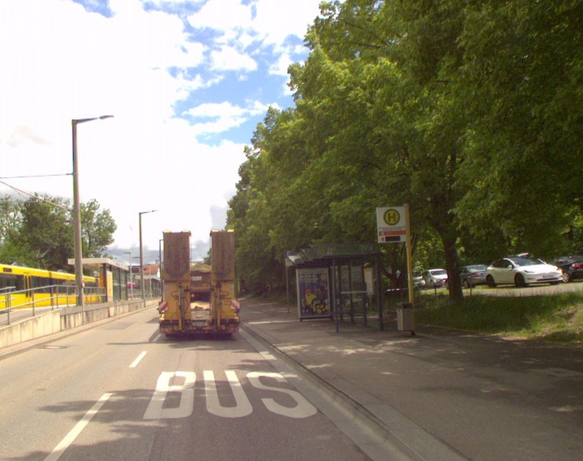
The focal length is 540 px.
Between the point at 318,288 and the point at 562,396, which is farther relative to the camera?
the point at 318,288

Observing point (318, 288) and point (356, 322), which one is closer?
point (356, 322)

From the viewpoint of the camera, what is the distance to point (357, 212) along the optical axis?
1712 centimetres

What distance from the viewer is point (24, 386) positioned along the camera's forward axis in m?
8.12

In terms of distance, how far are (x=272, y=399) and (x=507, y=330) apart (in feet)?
29.3

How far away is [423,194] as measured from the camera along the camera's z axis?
17880 mm

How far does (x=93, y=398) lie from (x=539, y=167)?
6.91 meters

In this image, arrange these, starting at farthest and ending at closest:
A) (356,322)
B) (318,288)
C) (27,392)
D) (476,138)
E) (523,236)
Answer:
(318,288)
(356,322)
(523,236)
(476,138)
(27,392)

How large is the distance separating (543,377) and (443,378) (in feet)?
4.15

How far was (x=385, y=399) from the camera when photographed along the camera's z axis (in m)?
6.73

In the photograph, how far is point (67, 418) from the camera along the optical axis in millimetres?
6021

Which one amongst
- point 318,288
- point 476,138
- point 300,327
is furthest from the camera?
point 318,288

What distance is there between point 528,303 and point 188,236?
10224mm

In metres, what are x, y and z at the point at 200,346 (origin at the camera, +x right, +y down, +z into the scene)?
(-2.67, 3.24, 14.91)

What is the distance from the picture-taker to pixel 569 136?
25.6 ft

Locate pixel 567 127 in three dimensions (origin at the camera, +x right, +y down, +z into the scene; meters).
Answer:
(3.63, -1.33, 8.50)

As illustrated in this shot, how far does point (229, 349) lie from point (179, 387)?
5650 millimetres

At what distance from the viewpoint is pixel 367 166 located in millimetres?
20628

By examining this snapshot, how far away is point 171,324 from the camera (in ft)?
52.9

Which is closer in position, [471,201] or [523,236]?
[471,201]

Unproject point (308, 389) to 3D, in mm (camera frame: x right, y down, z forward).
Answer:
(203, 2450, 8386)

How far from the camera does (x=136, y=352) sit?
43.3 ft

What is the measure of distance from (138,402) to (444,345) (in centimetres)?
729
